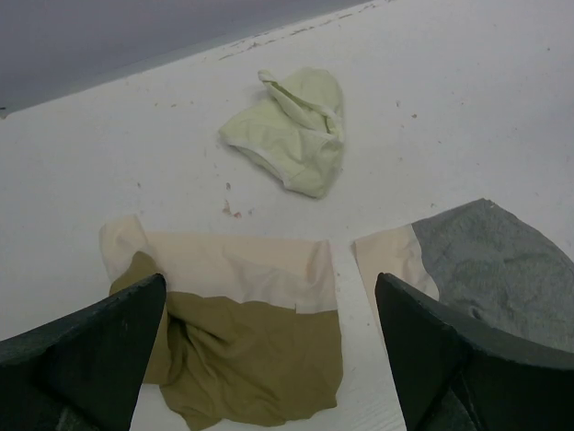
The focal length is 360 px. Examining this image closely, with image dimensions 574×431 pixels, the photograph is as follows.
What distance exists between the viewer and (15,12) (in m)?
0.379

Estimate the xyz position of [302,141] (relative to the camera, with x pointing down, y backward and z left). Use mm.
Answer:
(-84, -406, -17)

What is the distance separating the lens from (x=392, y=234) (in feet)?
1.314

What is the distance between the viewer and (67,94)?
461 mm

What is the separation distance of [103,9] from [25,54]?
0.350 ft

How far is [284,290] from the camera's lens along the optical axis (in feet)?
1.178

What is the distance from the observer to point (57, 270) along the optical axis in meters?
0.376

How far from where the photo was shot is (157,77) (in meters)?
0.474

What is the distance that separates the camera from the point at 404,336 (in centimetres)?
11.3

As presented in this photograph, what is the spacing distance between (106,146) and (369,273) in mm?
342

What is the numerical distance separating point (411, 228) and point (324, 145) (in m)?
0.136

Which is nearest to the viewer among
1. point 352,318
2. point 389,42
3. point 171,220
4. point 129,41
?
point 352,318

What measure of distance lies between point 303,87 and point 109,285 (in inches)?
12.37

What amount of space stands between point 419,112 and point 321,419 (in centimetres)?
37.8

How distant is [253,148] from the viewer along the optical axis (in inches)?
16.15

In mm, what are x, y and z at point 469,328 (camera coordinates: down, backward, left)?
(28, -88, -46)

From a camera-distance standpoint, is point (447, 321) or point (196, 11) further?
point (196, 11)

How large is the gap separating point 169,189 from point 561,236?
1.493 feet

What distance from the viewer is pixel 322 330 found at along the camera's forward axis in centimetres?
34.8

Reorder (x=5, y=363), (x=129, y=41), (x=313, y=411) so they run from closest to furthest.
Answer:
1. (x=5, y=363)
2. (x=313, y=411)
3. (x=129, y=41)

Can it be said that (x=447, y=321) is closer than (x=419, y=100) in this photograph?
Yes

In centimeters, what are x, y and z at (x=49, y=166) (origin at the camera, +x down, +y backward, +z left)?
(-5.8, -42.0, 27.9)

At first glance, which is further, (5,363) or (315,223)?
(315,223)
